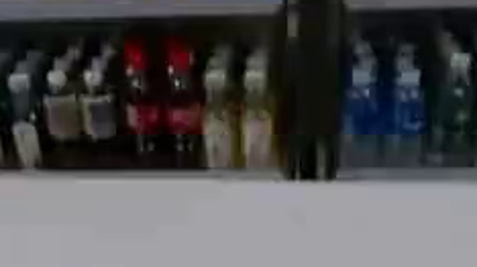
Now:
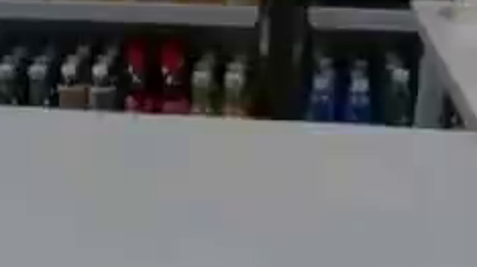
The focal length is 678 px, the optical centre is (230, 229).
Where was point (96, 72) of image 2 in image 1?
[89, 78]
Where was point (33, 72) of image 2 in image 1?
[14, 83]
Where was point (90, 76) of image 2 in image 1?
[83, 83]
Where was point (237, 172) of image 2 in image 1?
out of view
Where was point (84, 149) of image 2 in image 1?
[29, 259]
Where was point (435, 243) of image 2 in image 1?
out of view
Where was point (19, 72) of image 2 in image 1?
out of view
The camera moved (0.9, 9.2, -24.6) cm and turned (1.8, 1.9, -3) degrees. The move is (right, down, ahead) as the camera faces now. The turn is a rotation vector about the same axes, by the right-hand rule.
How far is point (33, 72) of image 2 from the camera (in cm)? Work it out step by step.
In image 1: (14, 83)
Lens distortion: small
Corrected for the turn = (14, 83) rotated by (-1.8, -1.9, 3) degrees = (-2, 92)
Shift in x = -2 − 33 = -35 px
Pixels from centre = -2 − 230 = -232 px
Depth = (focal length × move right − pixels from centre × move ahead) / shift = (678 × 0.9 − (-232) × (-24.6)) / (-35) = (610.2 − 5707.2) / (-35) = -5097 / (-35) = 145.6 cm
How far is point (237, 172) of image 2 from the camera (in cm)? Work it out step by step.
In image 1: out of view, so can't triangulate
Depth by eye ≈ 57.1 cm
